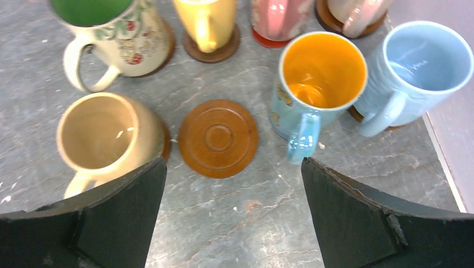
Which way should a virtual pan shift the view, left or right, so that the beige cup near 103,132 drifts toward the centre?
left
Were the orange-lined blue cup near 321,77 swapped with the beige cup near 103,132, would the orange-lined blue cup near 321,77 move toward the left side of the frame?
yes
